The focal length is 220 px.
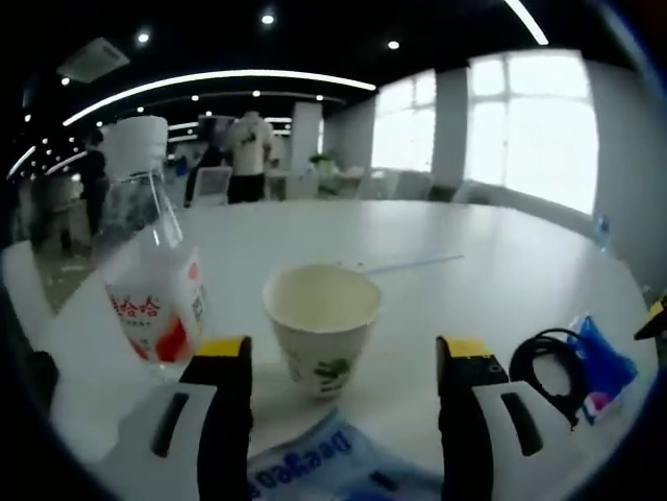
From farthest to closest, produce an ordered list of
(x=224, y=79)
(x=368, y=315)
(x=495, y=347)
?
1. (x=224, y=79)
2. (x=495, y=347)
3. (x=368, y=315)

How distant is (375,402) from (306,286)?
0.325 feet

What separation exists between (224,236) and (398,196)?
6.976 feet

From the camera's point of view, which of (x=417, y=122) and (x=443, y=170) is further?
(x=417, y=122)

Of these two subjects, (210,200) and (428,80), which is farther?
(428,80)

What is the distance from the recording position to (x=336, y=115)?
5.42 metres

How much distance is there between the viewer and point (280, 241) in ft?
1.37

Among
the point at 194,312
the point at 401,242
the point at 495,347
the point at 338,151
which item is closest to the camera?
the point at 194,312

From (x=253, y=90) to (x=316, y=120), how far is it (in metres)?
1.80

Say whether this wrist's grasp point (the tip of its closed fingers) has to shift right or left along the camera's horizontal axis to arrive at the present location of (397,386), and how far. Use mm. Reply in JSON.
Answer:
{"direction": "right", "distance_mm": 45}

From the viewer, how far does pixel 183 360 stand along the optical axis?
0.08m

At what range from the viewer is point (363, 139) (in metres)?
4.50

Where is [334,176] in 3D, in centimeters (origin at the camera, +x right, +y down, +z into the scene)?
(-12.9, -97.3, 310.6)

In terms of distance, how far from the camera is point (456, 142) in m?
2.42

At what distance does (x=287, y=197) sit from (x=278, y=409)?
2.93 metres

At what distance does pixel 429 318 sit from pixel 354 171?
3.13 m

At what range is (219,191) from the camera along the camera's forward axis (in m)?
1.96

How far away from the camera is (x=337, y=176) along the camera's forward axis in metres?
3.10

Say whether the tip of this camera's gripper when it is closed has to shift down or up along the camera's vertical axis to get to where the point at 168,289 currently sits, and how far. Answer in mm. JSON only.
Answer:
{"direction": "up", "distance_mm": 31}

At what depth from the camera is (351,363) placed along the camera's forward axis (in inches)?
4.67

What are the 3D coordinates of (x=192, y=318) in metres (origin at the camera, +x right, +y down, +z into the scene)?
(-0.071, 0.035, 0.082)

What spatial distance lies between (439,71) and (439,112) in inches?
28.78

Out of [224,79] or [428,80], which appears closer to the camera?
[428,80]

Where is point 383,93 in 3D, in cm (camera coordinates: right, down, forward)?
(80.5, -302.7, 366.0)

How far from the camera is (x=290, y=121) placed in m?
4.85

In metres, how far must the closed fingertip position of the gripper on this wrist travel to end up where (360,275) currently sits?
0.04

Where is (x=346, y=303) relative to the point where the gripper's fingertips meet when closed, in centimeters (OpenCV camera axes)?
(0.5, -1.1, 2.1)
